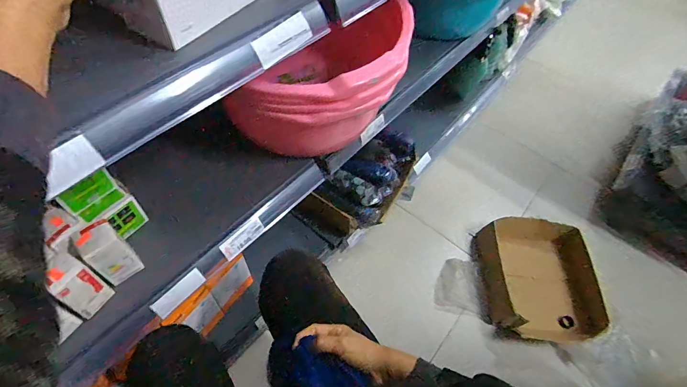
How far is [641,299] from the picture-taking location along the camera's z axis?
1.39m

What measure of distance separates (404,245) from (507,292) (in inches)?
13.38

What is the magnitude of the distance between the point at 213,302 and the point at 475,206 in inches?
36.12

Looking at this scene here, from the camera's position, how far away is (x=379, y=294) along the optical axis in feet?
3.97

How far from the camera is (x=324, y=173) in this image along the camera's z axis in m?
0.81

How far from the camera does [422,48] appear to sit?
111.5cm

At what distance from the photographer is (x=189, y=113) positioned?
436 millimetres

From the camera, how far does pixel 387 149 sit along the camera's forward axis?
1031 mm

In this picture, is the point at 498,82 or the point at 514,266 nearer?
the point at 514,266

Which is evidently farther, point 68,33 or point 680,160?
point 680,160

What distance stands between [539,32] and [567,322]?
1336 millimetres

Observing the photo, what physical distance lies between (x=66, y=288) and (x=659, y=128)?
1.94 m

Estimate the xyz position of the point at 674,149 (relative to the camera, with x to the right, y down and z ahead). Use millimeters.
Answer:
(1053, -141, 1180)

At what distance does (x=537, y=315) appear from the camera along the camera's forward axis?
1.10 m

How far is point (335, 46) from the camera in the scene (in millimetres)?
785

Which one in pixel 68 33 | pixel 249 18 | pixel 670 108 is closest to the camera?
pixel 68 33

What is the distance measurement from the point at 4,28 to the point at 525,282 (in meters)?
1.25

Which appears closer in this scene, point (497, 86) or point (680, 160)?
point (680, 160)

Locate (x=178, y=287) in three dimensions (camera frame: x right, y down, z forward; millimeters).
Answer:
(-281, 160, 630)

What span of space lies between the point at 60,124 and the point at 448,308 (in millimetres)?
1081

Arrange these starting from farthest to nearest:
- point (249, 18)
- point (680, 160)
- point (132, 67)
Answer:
point (680, 160) > point (249, 18) > point (132, 67)

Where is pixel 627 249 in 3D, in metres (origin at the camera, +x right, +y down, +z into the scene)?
(1.013, 0.199, 1.324)

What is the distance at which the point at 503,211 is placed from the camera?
131.4 centimetres
